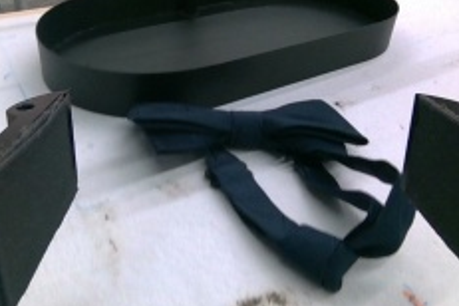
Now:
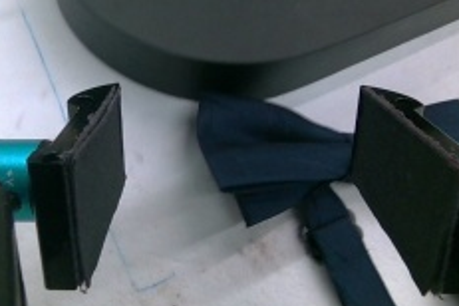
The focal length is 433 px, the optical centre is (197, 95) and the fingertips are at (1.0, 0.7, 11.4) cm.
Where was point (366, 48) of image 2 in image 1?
[258, 85]
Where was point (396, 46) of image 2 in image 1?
[283, 87]
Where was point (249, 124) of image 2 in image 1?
[165, 109]
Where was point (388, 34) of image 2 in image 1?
[274, 75]
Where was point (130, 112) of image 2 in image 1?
[86, 125]
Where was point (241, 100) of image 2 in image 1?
[163, 102]
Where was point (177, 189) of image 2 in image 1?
[117, 159]
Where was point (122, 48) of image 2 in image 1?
[81, 83]
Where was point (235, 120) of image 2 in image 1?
[155, 109]
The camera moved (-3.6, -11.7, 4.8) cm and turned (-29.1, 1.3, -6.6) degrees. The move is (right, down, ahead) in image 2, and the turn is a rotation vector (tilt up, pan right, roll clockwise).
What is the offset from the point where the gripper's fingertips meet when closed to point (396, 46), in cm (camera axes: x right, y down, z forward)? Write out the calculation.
Match in image 1: (283, 87)
Lens distortion: small
Corrected for the turn = (283, 87) rotated by (29.1, -1.3, 6.6) degrees = (299, -143)
Parallax in y = -143 - 46 = -189 px
Pixels from centre = -143 - 95 = -238 px
Depth = (focal length × move down - pixels from centre × move ahead) / parallax = (433 × (-11.7) - (-238) × 4.8) / (-189) = (-5066.1 - (-1142.4)) / (-189) = -3923.7 / (-189) = 20.8 cm
Right of the camera = (x - centre x) × depth / focal length = (396 - 197) × 20.8 / 433 = 9.6 cm
Down from the camera = (y - centre y) × depth / focal length = (46 - 95) × 20.8 / 433 = -2.4 cm
Offset = (right, down, depth) - fingertips = (9.6, -2.4, 20.8) - (1.0, 0.7, 11.4) = (8.6, -3.1, 9.4) cm
Would the fingertips close on that exact spot? no
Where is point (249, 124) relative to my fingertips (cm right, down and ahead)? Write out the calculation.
Match in image 1: (165, 109)
Lens distortion: small
Corrected for the turn = (165, 109) rotated by (29.1, -1.3, 6.6) degrees = (163, -133)
Parallax in y = -133 - 124 = -257 px
Pixels from centre = -133 - 95 = -228 px
Depth = (focal length × move down - pixels from centre × move ahead) / parallax = (433 × (-11.7) - (-228) × 4.8) / (-257) = (-5066.1 - (-1094.4)) / (-257) = -3971.7 / (-257) = 15.5 cm
Right of the camera = (x - centre x) × depth / focal length = (249 - 197) × 15.5 / 433 = 1.9 cm
Down from the camera = (y - centre y) × depth / focal length = (124 - 95) × 15.5 / 433 = 1.0 cm
Offset = (right, down, depth) - fingertips = (1.9, 1.0, 15.5) - (1.0, 0.7, 11.4) = (0.9, 0.3, 4.1) cm
Would the fingertips close on that exact spot? no
